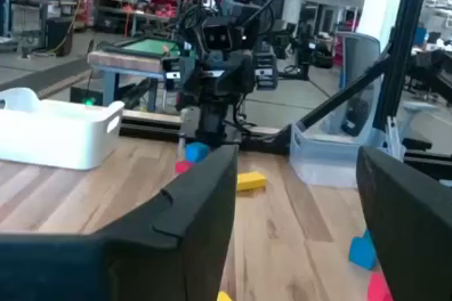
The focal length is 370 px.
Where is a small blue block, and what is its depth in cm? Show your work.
Location: (362, 252)
Opposite edges: (362, 237), (362, 267)
Size in the image = 267 - 237 = 30 px
Actual size ≈ 3.5 cm
Depth = focal length * actual size / size in the image = 370 * 3.5 / 30 = 43.2 cm
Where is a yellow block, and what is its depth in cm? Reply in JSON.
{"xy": [250, 180], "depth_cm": 58.4}
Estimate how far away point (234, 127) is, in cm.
78.1
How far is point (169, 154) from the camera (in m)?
0.676
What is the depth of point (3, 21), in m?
4.536
